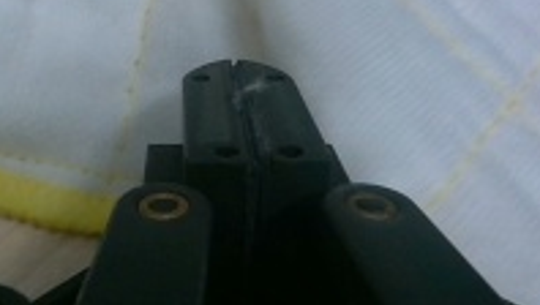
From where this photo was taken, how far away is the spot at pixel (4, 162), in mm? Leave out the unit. 92
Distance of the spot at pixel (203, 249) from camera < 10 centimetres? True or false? True
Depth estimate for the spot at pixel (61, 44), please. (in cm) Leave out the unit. 10.0
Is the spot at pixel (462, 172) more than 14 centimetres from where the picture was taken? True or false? False
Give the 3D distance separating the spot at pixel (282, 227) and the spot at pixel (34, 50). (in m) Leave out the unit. 0.053
